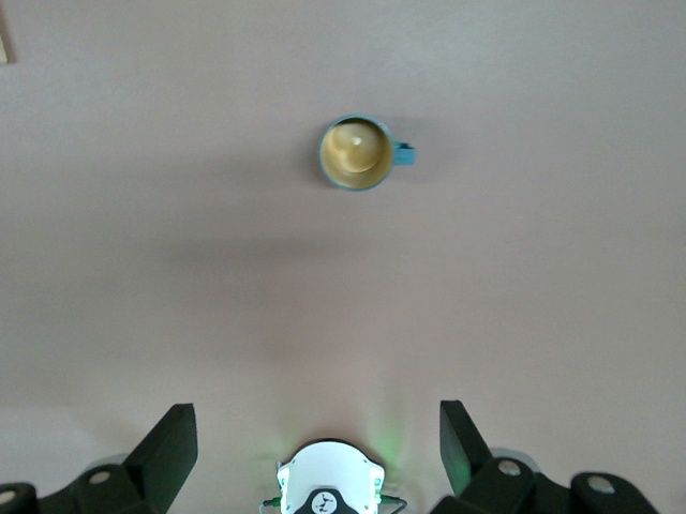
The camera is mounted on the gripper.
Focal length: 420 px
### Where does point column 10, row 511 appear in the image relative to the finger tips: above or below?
below

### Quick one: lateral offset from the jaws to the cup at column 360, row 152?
1.3in to the right

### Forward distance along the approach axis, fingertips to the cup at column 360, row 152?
roughly 15.1in

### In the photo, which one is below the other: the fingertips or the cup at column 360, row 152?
the fingertips

